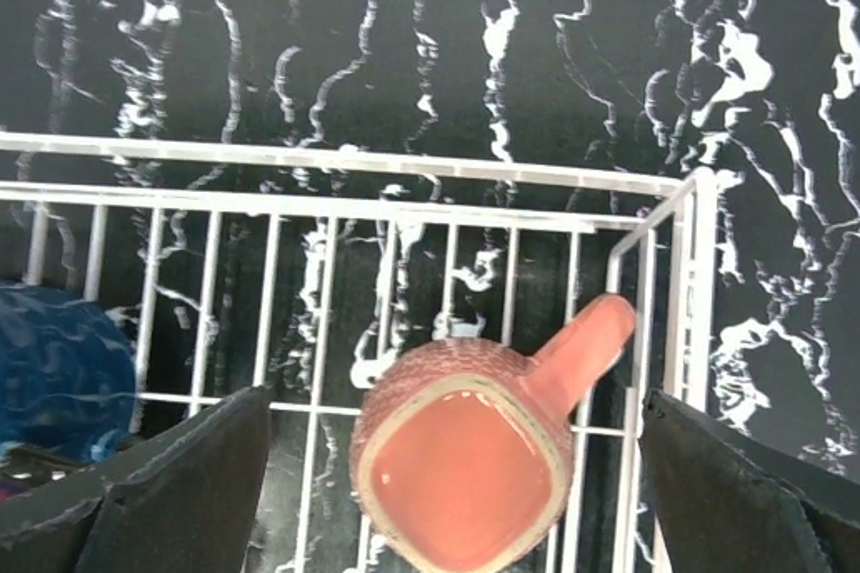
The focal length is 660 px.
How far from the tips of my gripper is the blue mug at (24, 363)? Roughly is fine. 16 centimetres.
What depth would a depth sensor at the camera report for the salmon-pink cup at (460, 442)? Roughly is fine. 17 centimetres.
